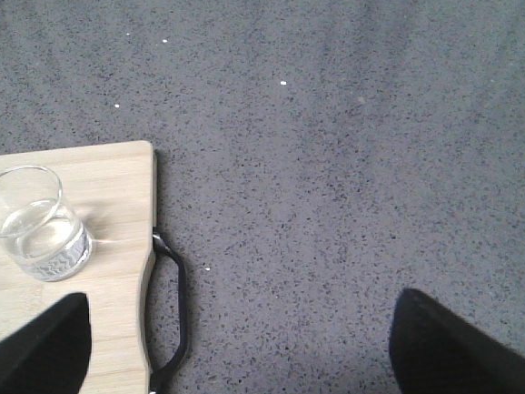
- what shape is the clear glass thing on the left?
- roughly cylindrical
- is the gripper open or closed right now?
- it's open
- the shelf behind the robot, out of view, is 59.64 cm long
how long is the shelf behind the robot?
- 59.64 cm
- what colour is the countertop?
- it's dark grey with little speckles.
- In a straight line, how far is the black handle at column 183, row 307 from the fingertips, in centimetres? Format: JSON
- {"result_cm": 17.0}
